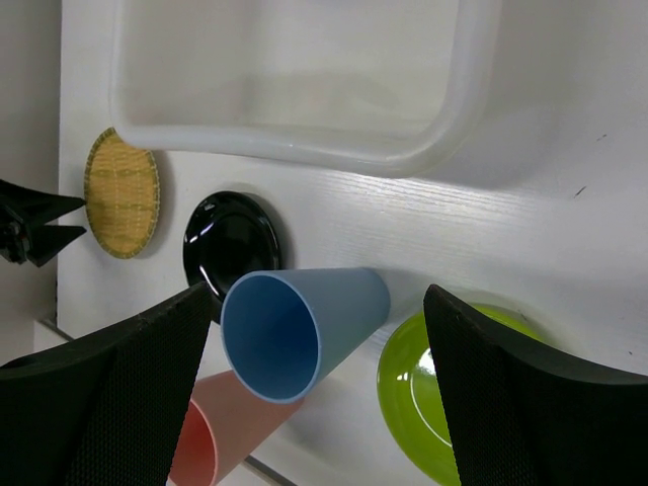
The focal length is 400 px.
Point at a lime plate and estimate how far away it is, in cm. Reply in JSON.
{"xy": [408, 387], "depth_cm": 33.7}
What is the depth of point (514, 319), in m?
0.292
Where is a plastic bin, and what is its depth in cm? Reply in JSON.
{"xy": [366, 86], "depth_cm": 34.4}
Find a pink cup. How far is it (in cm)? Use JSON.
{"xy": [228, 420], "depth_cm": 31.2}
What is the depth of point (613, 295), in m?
0.261
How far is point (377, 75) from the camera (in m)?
0.338
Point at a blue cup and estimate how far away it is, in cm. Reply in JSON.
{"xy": [291, 323], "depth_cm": 32.8}
